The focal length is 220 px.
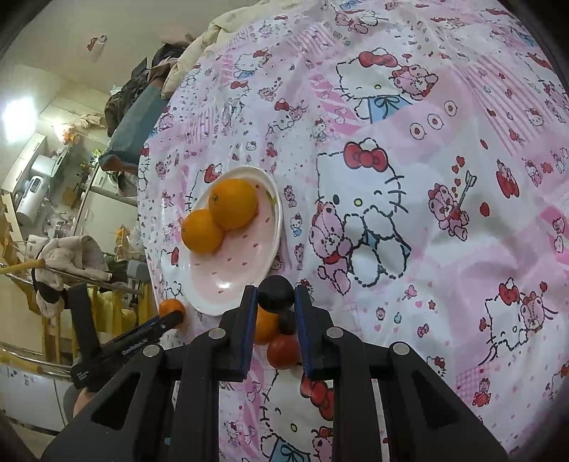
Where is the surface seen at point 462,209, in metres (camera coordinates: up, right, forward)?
(0.020, 0.140, 0.119)

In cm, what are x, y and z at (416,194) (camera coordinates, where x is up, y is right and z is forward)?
(3.4, 11.3, 14.9)

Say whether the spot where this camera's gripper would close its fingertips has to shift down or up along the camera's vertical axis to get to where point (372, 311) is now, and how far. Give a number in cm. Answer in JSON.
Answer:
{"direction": "down", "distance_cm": 2.2}

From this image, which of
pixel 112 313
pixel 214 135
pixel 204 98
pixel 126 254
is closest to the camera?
pixel 214 135

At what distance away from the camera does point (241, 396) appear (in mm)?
200

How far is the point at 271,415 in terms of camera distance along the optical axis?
163 mm

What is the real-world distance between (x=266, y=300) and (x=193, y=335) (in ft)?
0.77

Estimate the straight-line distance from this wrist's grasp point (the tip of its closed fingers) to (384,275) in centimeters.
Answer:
9.1

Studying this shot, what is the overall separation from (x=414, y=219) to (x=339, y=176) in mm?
79

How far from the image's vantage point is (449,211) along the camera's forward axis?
13.0 cm

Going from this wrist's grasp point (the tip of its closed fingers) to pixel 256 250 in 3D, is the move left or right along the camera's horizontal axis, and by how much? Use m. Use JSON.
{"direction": "left", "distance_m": 0.024}

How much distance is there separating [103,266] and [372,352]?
1671mm

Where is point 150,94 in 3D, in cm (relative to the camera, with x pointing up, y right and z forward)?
(52.6, -46.4, 58.5)

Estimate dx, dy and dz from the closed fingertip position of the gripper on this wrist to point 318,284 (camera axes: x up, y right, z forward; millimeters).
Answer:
(-5, 36, 56)

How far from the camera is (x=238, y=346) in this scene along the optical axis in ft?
0.24

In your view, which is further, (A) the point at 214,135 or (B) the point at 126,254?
(B) the point at 126,254

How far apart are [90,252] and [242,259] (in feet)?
4.90

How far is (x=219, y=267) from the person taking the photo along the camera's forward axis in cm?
29.7

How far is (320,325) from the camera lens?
0.09 meters

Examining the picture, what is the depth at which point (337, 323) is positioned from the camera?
16.5 cm

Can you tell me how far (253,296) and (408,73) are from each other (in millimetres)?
268

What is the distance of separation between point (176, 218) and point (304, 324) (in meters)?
0.37

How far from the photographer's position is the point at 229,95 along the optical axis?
1.200 feet

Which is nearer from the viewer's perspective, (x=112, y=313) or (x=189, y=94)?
(x=189, y=94)

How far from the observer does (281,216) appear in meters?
0.22

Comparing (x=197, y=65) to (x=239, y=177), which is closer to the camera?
(x=239, y=177)

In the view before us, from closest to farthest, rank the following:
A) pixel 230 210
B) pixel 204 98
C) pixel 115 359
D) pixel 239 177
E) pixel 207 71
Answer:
pixel 115 359 → pixel 230 210 → pixel 239 177 → pixel 204 98 → pixel 207 71
